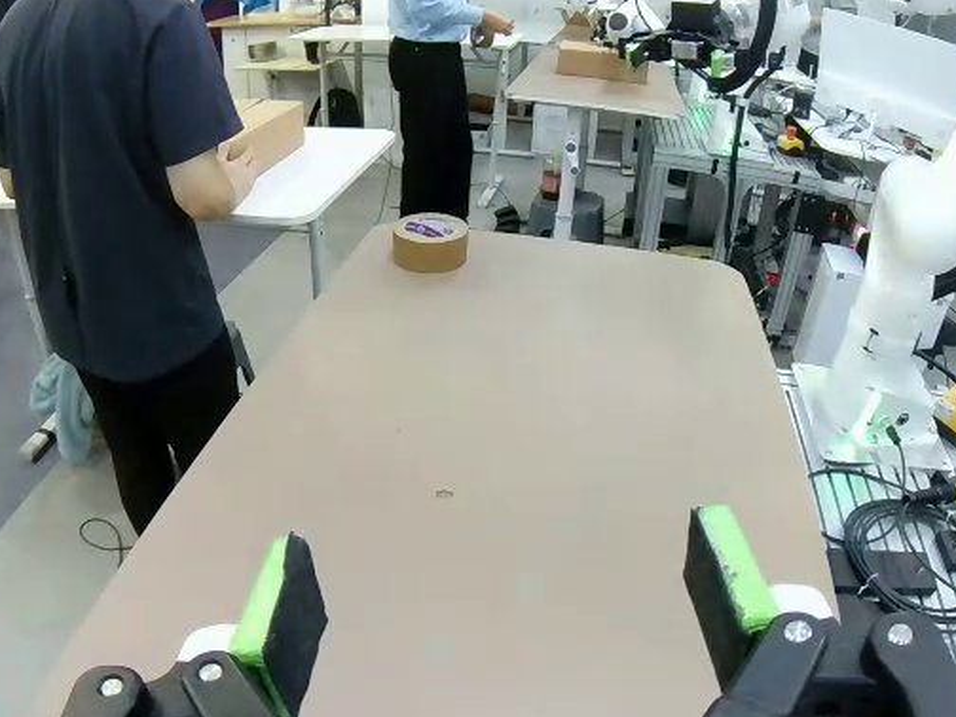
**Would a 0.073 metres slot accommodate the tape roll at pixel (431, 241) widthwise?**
no

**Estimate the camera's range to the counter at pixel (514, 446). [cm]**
66.3 centimetres from the camera.

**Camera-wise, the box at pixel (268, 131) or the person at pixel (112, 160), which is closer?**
The closer one is the person.

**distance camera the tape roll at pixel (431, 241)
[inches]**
Looks like 37.4 inches.

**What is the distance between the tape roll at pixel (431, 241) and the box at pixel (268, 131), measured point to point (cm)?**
59.9 centimetres

